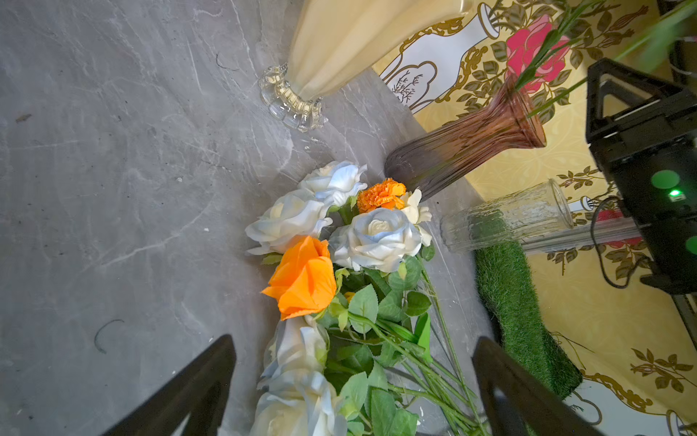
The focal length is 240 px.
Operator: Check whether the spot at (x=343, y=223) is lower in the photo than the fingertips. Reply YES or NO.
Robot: NO
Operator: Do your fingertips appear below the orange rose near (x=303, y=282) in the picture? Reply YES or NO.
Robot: YES
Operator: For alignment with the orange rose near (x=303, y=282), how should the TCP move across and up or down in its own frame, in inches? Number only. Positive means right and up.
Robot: (-1.5, -1.8)
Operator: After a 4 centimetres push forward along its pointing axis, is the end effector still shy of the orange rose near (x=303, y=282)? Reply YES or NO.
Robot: YES
